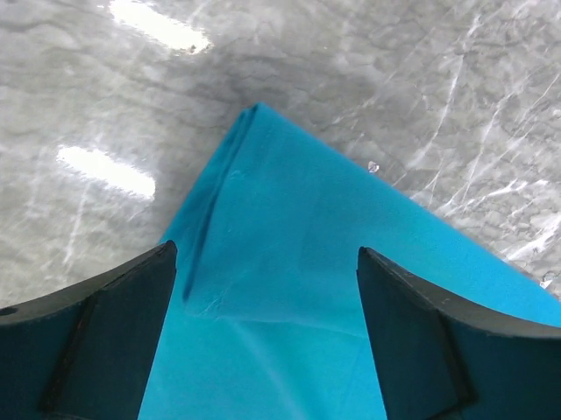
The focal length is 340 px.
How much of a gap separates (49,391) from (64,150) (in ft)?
0.432

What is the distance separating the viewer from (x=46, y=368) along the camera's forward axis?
2.70 inches

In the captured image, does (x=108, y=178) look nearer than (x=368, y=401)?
Yes

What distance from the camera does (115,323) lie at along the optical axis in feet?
0.316

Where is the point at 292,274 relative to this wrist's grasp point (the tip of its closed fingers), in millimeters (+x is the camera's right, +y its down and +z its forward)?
(14, 20, 59)

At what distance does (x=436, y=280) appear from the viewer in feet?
0.752

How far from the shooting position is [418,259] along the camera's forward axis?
0.726 ft

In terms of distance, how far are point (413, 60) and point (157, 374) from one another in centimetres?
24.3

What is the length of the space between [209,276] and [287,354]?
85 millimetres

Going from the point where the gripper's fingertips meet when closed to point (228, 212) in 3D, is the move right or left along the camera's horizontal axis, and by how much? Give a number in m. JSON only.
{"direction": "left", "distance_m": 0.022}

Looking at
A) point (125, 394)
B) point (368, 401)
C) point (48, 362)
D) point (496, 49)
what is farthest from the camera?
point (368, 401)

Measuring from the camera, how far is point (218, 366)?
0.228 meters

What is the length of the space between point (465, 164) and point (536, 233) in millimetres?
85

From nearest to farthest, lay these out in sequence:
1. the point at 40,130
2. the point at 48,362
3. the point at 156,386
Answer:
the point at 48,362 → the point at 40,130 → the point at 156,386

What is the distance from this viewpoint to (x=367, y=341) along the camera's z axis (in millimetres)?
243

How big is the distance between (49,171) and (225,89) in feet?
0.319

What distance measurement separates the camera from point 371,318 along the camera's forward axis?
0.422 ft

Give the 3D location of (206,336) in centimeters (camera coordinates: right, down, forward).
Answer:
(-4.7, 8.0, 21.9)

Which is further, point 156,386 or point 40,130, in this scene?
point 156,386

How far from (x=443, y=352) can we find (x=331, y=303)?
0.151 meters

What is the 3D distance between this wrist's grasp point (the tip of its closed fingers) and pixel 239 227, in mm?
46

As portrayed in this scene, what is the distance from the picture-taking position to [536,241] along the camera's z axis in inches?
9.42

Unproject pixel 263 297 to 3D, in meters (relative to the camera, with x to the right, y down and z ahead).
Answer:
(-0.010, 0.052, 0.208)

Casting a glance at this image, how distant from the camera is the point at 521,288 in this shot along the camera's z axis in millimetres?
246

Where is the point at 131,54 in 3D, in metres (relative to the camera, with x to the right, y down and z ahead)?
(-0.068, -0.073, 0.157)

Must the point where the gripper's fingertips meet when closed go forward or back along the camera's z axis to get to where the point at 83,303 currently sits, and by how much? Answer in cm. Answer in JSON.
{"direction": "back", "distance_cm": 6.7}

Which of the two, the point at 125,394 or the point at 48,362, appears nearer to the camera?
the point at 48,362
